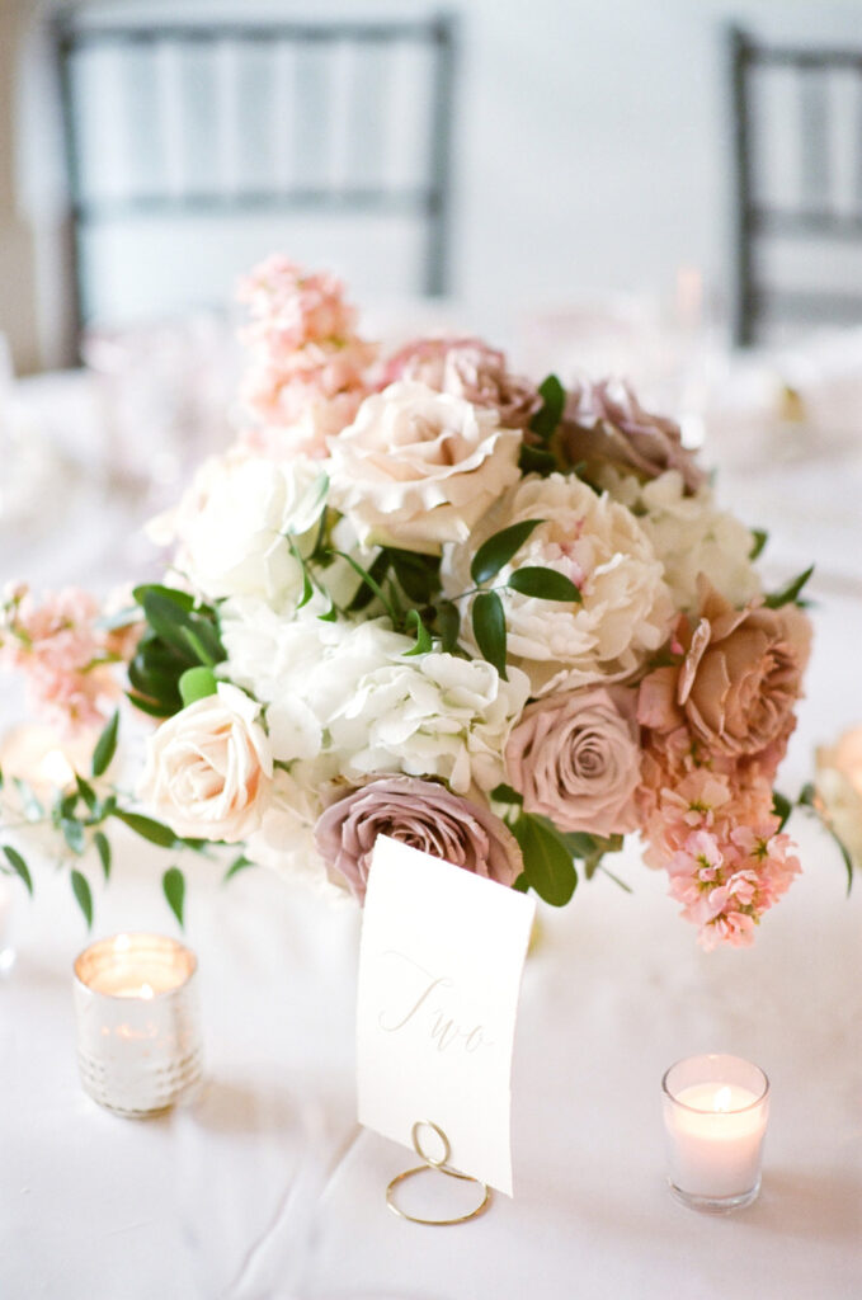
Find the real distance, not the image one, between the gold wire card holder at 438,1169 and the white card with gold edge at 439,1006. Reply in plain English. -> Straight line: 86 millimetres.
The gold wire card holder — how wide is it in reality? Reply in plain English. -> 42 millimetres
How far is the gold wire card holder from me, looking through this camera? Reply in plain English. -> That's 894 millimetres.
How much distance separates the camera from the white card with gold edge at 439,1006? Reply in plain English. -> About 850 millimetres.
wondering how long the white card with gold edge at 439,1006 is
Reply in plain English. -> It's 122 millimetres long.
